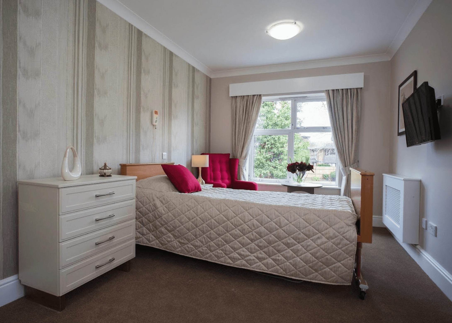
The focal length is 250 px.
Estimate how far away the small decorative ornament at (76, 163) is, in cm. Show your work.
Edges: (71, 145), (71, 180)
Actual span ~ 25.2 cm
Span in the image = 180 - 145 = 35 px
Distance from the camera = focal length * actual span / span in the image = 250 * 25.2 / 35 = 180.0 cm
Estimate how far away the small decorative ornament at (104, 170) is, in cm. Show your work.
Edges: (105, 162), (105, 176)
Actual span ~ 12.5 cm
Span in the image = 176 - 162 = 14 px
Distance from the camera = focal length * actual span / span in the image = 250 * 12.5 / 14 = 223.2 cm
